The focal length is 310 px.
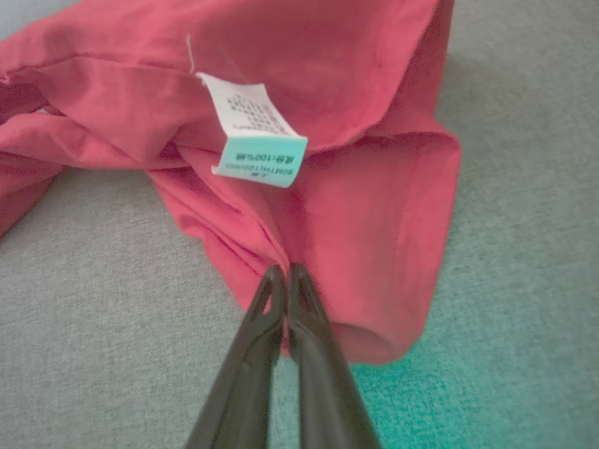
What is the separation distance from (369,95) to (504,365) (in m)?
0.108

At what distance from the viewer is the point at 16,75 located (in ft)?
0.432

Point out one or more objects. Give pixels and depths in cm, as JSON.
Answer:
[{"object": "red-and-white garment", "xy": [319, 75], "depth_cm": 12.1}]

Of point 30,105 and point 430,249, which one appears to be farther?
point 30,105

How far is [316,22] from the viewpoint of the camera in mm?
114

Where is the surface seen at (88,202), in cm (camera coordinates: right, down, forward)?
(-11.2, -1.2, 15.6)

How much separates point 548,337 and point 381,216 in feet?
0.226

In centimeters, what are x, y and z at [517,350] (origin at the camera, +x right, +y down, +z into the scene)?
(7.3, 4.2, 10.2)

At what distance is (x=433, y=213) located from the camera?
0.406ft

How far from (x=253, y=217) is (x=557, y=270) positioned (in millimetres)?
109

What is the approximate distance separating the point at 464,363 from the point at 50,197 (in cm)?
21.3

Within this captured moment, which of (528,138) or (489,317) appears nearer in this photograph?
(489,317)

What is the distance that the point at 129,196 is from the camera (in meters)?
0.153

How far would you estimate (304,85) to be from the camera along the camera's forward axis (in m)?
0.121

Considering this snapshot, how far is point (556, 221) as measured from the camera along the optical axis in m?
0.116

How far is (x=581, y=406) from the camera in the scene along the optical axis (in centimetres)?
9.3

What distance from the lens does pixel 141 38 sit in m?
0.113
